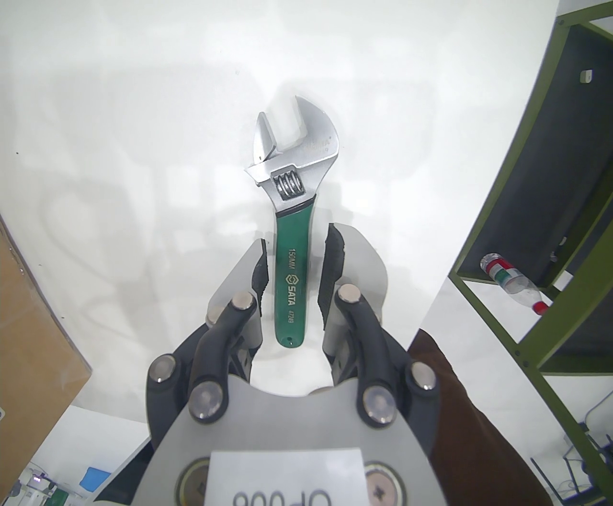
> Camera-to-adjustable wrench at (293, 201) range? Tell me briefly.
Roughly 10.8 cm.
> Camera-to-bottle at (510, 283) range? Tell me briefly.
Roughly 57.9 cm.
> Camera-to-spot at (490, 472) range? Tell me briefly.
Roughly 36.1 cm.
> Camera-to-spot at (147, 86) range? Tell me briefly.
Roughly 9.6 cm.
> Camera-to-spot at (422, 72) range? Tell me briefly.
Roughly 8.5 cm.
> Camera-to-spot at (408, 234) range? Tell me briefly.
Roughly 12.0 cm.
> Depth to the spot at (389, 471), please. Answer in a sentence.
The spot at (389, 471) sits about 4.7 cm away.
